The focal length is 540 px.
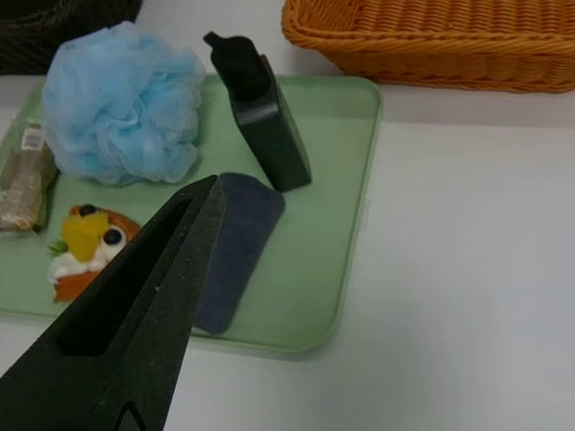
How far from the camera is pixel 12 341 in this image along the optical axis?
48.1 centimetres

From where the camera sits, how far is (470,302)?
1.243ft

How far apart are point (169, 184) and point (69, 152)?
0.084 metres

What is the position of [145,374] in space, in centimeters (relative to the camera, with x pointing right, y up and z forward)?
(-2.0, -2.3, 8.4)

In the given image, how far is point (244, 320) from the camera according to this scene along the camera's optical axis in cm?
42.5

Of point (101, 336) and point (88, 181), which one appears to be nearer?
point (101, 336)

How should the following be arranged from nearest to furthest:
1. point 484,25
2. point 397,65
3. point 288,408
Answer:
1. point 288,408
2. point 397,65
3. point 484,25

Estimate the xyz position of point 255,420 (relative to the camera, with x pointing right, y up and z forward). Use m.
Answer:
(-0.020, -0.144, 0.386)

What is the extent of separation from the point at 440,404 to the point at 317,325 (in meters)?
0.107

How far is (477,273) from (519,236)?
4.5cm

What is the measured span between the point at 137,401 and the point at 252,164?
42.2cm

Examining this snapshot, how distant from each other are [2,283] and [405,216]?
13.82 inches

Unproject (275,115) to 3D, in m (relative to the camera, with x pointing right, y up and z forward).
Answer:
(-0.007, 0.071, 0.389)

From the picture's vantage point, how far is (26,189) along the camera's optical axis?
0.516 meters

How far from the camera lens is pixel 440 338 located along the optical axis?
0.373 m

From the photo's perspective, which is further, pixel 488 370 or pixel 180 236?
pixel 488 370

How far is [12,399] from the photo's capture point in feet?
0.236

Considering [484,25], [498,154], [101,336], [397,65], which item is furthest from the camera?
[484,25]

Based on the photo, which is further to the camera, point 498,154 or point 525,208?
point 498,154

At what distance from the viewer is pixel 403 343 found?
1.245ft

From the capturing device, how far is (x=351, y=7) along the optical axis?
21.24 inches

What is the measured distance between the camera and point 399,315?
391 mm

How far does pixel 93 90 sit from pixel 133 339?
40.3 cm
